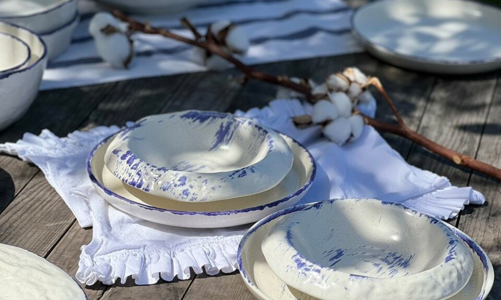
Question: Quick check: how far is the white bowl with blue rim near column 201, row 209 from the stacked ceramic dish near column 200, row 170? Use metres. Number only.
Answer: 0.10

Question: What does the stacked ceramic dish near column 200, row 170 measure lengthwise? Use metres. Number only.
Answer: 0.27

Question: How far does the camera sit from the stacked ceramic dish near column 200, row 170? Use metres. Number only.
Answer: 1.38

